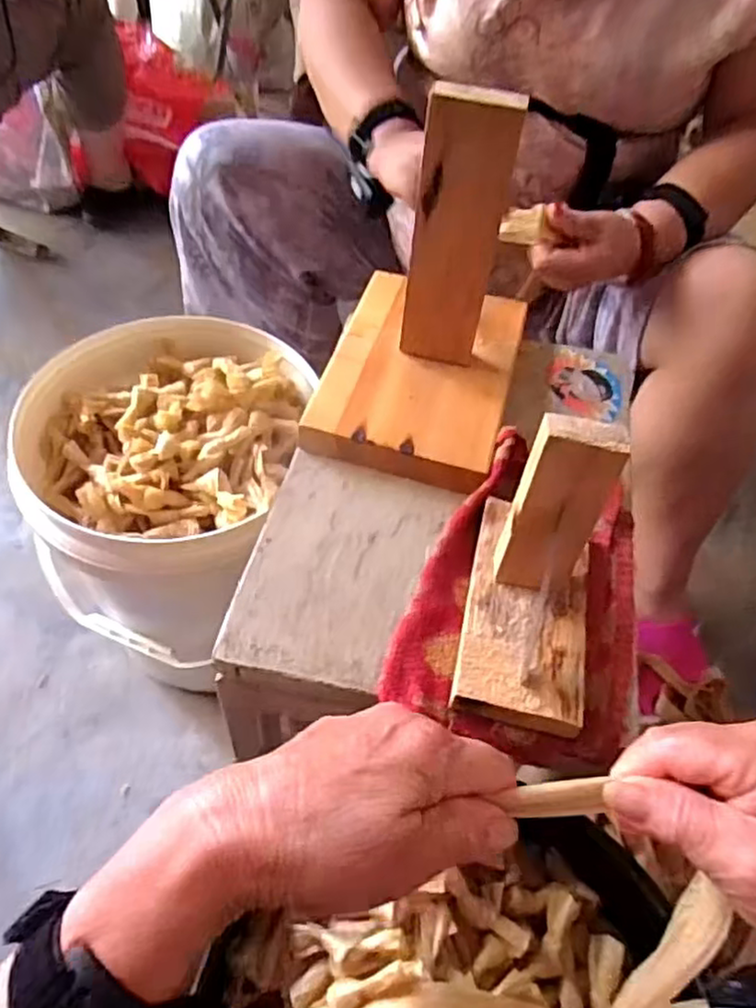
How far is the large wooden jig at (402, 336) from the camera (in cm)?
47.8
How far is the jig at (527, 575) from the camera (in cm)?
37.7
